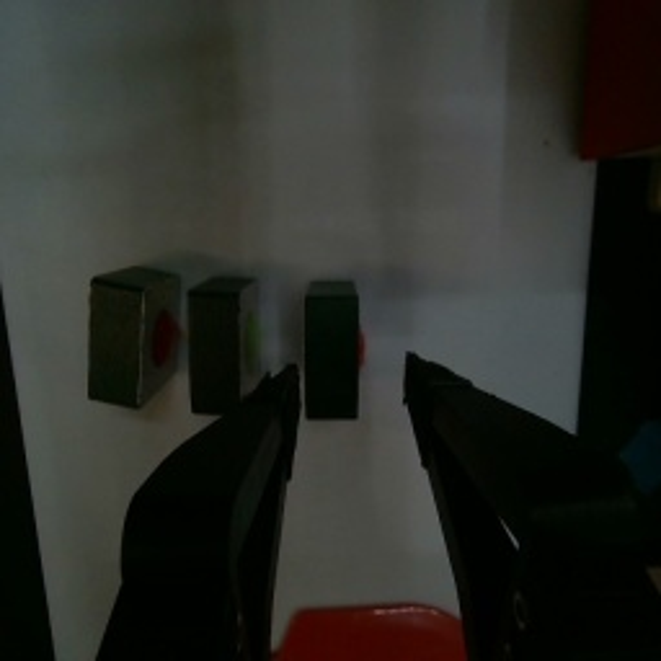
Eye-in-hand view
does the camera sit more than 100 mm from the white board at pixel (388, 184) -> Yep.
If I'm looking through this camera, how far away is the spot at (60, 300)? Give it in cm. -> 19.1 cm from the camera.
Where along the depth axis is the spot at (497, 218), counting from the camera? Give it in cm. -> Looks like 17.9 cm.
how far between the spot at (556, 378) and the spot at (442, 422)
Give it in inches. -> I get 4.4 in.
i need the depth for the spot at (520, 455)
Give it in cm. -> Estimated at 8.0 cm.
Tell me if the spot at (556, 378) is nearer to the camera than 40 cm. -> Yep.
